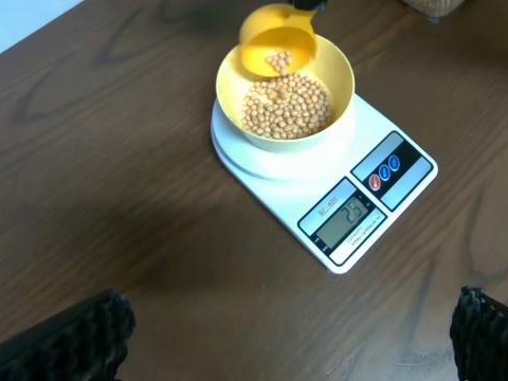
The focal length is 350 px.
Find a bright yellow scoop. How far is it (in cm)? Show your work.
Location: (276, 30)
Edge pixels: (240, 40), (315, 40)
Size in the image = 315 − 240 = 75 px
Physical size ≈ 6.2 cm
Distance = focal length × physical size ÷ size in the image = 350 × 6.2 ÷ 75 = 28.9 cm
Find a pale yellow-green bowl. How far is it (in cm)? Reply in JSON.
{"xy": [330, 69], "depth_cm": 31.8}
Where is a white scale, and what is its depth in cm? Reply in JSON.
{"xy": [338, 189], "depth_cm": 32.3}
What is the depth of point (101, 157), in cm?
36.1
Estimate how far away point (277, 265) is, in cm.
31.7
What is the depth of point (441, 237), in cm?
32.6
